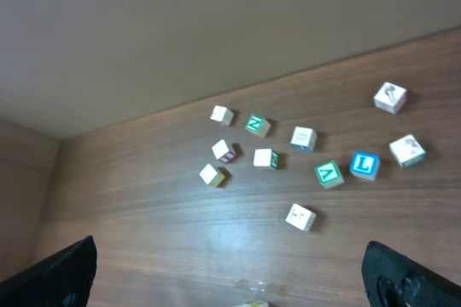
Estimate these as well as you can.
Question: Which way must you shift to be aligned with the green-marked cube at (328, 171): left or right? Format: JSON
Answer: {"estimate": "right"}

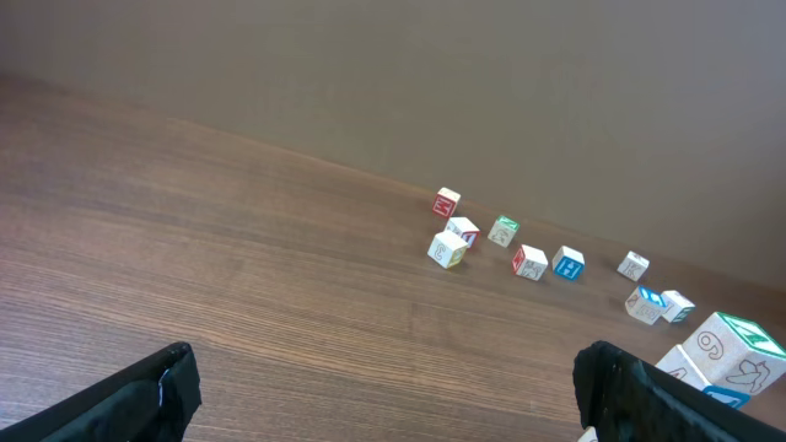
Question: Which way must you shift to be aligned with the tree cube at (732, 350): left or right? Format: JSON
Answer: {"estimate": "right"}

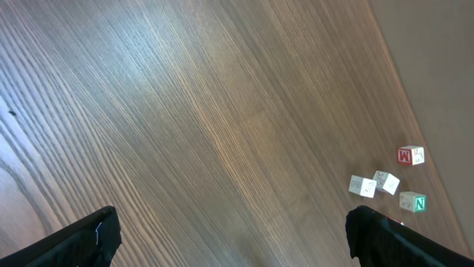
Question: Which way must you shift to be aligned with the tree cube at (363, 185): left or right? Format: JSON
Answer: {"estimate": "right"}

